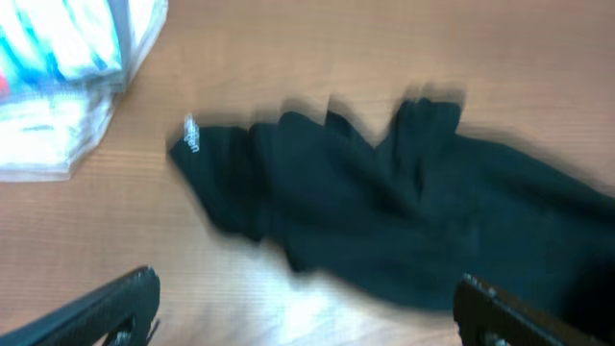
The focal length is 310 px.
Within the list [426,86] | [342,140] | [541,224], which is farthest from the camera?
[426,86]

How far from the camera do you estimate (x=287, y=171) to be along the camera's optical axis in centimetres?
25.6

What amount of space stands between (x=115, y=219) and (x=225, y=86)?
0.619ft

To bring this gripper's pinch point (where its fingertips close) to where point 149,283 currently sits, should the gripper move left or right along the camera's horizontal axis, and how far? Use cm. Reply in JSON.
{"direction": "left", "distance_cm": 4.5}

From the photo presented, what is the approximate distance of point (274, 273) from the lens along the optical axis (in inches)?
11.24

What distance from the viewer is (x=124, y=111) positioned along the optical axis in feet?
1.106

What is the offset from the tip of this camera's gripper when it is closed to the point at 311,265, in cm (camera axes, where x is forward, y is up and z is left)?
(19.0, -5.0, -0.4)

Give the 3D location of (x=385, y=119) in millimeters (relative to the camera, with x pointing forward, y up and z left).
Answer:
(393, 68, -97)

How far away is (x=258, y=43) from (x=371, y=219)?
286 mm

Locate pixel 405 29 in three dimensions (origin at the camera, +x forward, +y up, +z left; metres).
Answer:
(0.484, 0.226, -0.152)

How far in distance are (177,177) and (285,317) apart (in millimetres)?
171

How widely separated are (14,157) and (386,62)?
0.431 m

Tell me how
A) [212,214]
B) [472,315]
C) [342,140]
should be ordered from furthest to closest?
1. [212,214]
2. [342,140]
3. [472,315]

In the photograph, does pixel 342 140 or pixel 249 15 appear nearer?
pixel 342 140

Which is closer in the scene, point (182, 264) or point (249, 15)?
point (182, 264)

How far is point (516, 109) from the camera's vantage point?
1.450ft

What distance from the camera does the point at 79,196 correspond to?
11.35 inches

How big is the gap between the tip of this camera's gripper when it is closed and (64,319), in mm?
59

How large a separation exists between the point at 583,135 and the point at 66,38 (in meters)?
0.627

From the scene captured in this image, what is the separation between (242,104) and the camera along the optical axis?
1.205 ft

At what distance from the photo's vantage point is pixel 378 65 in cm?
43.6

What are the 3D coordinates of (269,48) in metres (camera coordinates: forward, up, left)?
(0.416, 0.168, 0.053)

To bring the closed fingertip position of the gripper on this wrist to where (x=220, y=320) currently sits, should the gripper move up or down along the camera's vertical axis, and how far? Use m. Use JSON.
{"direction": "down", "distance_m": 0.090}

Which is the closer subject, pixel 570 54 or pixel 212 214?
pixel 212 214

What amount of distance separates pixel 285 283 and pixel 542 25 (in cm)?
63.3

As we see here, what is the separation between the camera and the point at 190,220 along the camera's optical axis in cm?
29.5

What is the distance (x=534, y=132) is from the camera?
0.426 meters
